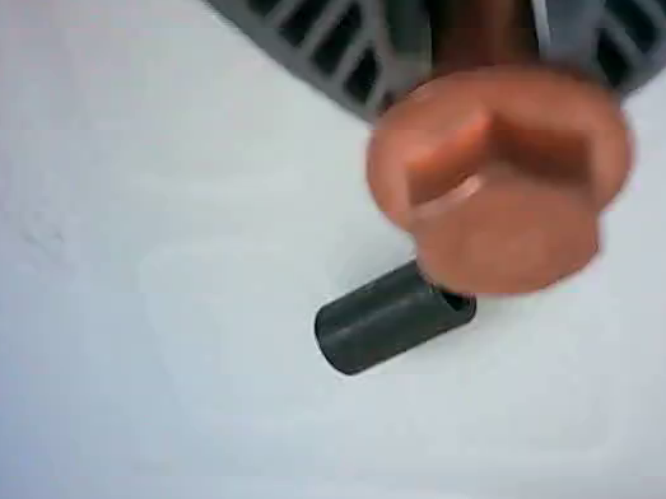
Measured point to point, the surface at (236, 357) and the surface at (33, 1) are 22.4 cm apart.
The distance between the lens and the surface at (236, 357) is 24.9 cm.
The surface at (425, 441) appears at a camera distance of 24.7 cm.
From where the picture was taken, the surface at (33, 1) is about 31.1 cm away.
The surface at (334, 228) has a depth from the camera of 29.2 cm.
As far as I can tell, the surface at (191, 367) is 24.3 cm from the camera.
Measured in 3D, the distance from the surface at (119, 22) to the surface at (334, 228) is 16.2 cm.
The surface at (8, 419) is at a depth of 23.4 cm.
